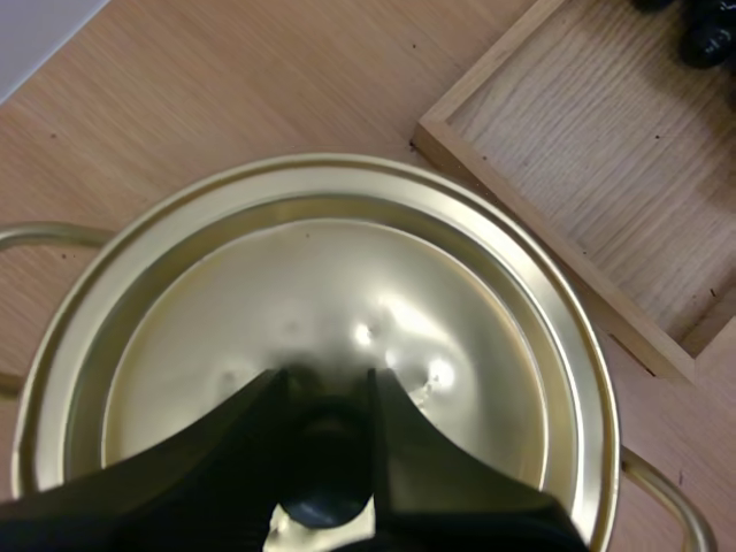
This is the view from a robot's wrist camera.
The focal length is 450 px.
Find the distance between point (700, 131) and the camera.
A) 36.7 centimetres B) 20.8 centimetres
B) 20.8 centimetres
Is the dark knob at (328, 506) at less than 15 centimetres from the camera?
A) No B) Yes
B) Yes
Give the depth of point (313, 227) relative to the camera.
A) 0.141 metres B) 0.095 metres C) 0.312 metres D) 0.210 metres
A) 0.141 metres
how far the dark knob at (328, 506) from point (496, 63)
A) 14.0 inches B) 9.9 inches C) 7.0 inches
C) 7.0 inches
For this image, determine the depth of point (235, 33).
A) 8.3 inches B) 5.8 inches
A) 8.3 inches
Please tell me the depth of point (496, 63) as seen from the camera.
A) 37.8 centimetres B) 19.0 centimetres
B) 19.0 centimetres
